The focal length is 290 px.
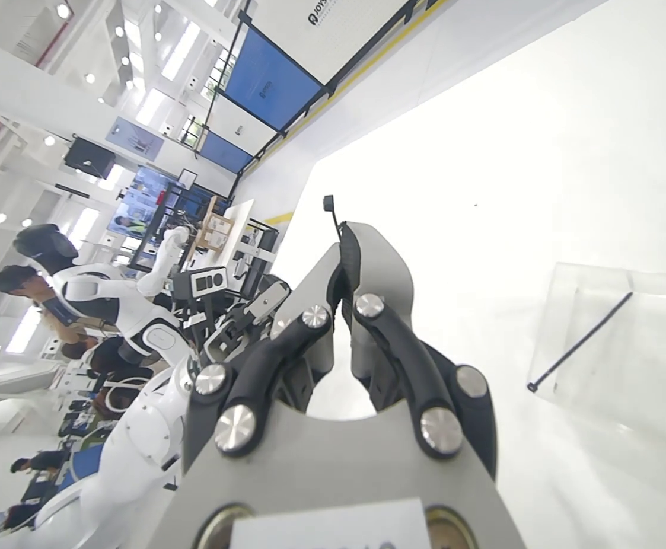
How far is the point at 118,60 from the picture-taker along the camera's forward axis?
170.96 inches

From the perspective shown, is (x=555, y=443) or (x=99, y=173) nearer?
(x=555, y=443)

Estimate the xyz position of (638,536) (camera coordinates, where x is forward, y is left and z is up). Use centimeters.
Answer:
(15.1, -17.2, -14.6)

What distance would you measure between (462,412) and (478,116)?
390mm

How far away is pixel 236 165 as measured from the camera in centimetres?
450.0

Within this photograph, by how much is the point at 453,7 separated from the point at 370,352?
89.68 inches

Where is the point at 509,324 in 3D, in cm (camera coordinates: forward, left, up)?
(23.4, -15.9, -4.3)

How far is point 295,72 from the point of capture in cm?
262.0

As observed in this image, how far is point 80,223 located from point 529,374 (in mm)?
6054

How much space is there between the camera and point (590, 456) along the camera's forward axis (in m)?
0.17

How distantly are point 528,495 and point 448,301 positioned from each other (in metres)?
0.16

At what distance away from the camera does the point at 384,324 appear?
81mm

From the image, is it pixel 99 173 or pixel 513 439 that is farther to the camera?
pixel 99 173

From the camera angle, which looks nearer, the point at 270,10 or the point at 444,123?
the point at 444,123

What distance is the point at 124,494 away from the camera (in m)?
0.40

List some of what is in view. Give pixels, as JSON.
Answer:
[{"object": "spare black zip tie", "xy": [570, 351]}, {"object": "clear plastic tray", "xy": [644, 361]}]

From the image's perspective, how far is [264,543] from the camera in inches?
2.01

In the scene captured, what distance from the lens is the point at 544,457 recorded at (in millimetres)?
193
